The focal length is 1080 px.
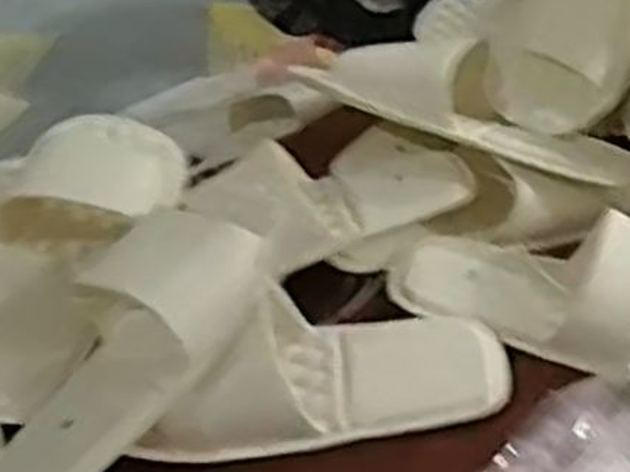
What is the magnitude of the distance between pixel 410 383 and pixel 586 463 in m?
0.133

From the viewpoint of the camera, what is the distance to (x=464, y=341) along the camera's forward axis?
0.635m

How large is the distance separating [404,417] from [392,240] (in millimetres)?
144

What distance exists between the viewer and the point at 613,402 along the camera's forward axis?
544 mm

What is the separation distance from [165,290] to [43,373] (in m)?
0.110

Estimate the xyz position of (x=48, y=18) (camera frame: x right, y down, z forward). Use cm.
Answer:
(-33.0, -27.3, 143.9)

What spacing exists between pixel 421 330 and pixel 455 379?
4.8cm

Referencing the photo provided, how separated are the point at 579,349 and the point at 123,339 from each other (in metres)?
0.268

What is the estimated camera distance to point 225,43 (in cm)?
128.4

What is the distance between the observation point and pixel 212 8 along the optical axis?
1278 mm

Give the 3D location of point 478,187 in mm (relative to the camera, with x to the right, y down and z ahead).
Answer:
(112, -33, 732)

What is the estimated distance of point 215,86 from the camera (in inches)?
45.38

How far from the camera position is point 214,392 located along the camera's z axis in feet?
1.961

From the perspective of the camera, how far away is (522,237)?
730mm

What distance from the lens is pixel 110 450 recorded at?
1.888ft

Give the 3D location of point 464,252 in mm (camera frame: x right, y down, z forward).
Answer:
(100, 11, 712)

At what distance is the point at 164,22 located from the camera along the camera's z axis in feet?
4.203
